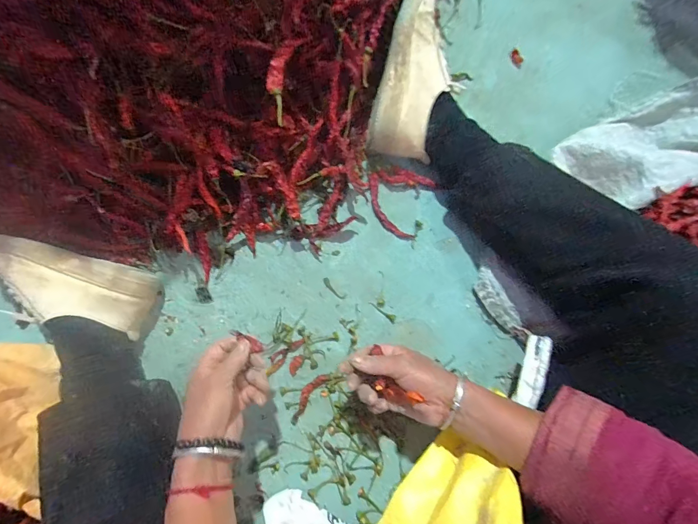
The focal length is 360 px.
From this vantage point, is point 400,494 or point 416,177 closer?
point 400,494

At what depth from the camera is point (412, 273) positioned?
1.624 ft

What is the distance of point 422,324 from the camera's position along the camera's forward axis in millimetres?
481

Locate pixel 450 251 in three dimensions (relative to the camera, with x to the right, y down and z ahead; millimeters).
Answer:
(143, -14, 501)

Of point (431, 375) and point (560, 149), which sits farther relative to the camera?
point (560, 149)

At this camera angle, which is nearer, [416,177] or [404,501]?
[404,501]

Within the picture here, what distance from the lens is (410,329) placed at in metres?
0.481

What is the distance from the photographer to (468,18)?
0.567 meters

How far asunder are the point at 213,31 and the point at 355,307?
1.229ft

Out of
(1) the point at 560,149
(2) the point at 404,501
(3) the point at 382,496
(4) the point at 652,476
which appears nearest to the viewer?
(4) the point at 652,476

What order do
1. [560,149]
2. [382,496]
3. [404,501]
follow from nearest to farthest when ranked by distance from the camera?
[404,501] → [382,496] → [560,149]

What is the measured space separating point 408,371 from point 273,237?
0.262 metres

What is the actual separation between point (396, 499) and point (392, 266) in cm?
27.4

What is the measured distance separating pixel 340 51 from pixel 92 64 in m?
0.269

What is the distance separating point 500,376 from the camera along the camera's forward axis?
47.0 centimetres

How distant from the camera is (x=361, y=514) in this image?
1.429 ft

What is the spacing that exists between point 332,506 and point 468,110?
0.575 meters

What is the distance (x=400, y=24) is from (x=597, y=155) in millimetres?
317

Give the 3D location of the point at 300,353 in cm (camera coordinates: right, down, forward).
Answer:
(-6.5, 12.3, 47.9)

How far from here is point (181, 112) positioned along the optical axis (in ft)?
1.408

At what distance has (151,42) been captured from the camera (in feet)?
1.272

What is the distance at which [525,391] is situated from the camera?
0.404 meters

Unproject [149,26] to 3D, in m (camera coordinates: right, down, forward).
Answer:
(-0.213, -0.252, 0.381)
